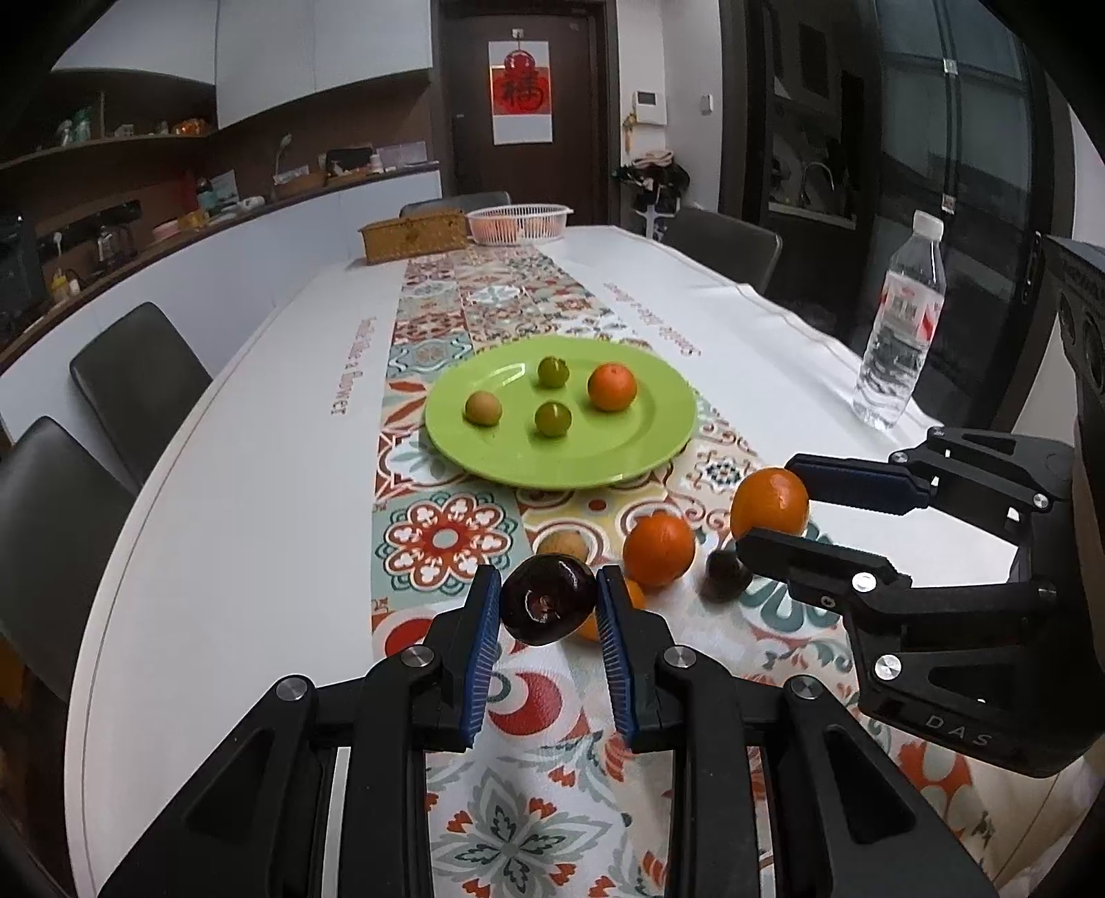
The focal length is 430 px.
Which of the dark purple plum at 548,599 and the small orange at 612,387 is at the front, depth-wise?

The dark purple plum is nearer.

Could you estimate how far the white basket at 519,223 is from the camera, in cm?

Approximately 88.1 cm.

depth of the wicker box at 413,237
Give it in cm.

It's about 86.3 cm away.

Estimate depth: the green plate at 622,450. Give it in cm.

Roughly 29.6 cm.

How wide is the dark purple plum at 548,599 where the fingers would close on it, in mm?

Probably around 29 mm.

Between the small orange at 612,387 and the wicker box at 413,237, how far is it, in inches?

roughly 31.9 in

